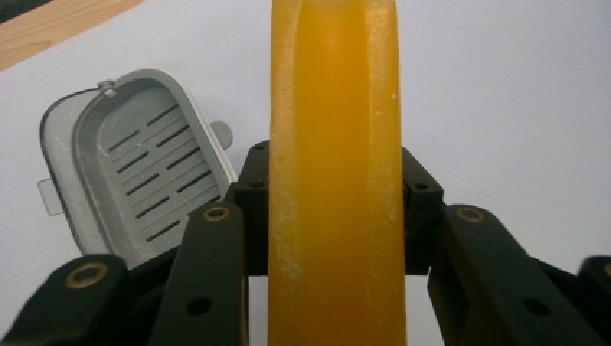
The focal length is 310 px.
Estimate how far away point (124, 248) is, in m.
0.180
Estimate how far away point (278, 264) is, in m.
0.074
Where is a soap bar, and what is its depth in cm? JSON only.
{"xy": [336, 185], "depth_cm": 7.4}
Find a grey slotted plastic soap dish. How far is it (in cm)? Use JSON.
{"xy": [139, 162], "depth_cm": 19.4}
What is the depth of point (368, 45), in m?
0.078
